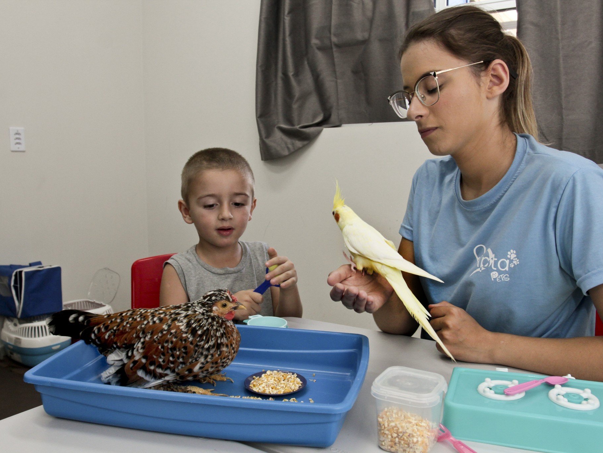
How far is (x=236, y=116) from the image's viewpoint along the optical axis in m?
3.05

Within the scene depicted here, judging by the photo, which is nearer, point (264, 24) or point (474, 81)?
point (474, 81)

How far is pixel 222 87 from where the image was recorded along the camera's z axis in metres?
3.10

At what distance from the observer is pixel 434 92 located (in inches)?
43.7

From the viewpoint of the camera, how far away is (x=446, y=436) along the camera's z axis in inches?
27.9

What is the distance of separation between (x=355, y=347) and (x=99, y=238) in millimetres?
2813

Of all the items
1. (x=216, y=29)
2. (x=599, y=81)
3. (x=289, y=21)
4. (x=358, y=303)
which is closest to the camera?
(x=358, y=303)

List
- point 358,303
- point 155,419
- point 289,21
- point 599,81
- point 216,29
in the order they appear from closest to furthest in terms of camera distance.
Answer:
point 155,419 < point 358,303 < point 599,81 < point 289,21 < point 216,29

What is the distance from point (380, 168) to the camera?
8.01ft

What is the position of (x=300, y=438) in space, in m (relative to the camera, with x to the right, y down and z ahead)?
(0.00, 0.31, 0.69)

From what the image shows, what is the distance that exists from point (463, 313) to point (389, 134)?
1.50m

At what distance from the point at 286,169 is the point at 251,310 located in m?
1.61

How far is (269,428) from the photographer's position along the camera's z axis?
0.70m

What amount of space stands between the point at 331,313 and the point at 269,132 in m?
1.14

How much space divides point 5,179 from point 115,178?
72 cm

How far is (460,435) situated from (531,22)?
1.80 metres

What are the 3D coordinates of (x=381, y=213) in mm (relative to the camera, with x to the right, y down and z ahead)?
(422, -68, 2460)

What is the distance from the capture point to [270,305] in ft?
5.62

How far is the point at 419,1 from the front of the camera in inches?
86.3

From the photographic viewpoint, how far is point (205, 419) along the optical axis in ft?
2.36

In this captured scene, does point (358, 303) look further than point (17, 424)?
Yes

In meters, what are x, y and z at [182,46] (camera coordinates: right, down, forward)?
(-0.83, -1.25, 3.27)

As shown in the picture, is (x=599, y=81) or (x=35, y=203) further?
(x=35, y=203)
